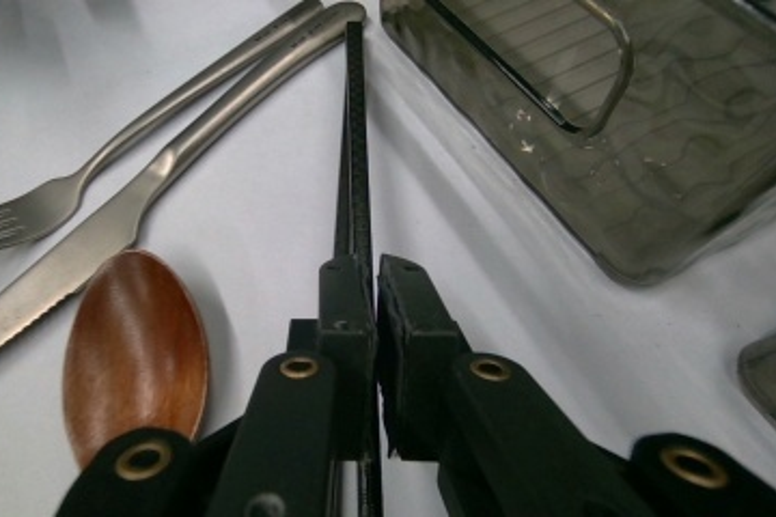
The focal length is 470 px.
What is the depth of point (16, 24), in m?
0.240
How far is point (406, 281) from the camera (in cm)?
8.8
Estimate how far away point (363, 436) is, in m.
0.076
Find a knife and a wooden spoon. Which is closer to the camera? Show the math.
Knife: at (57, 276), depth ~ 15.2 cm
Wooden spoon: at (139, 356), depth ~ 12.2 cm
Depths: 12.2 < 15.2
Closer: wooden spoon
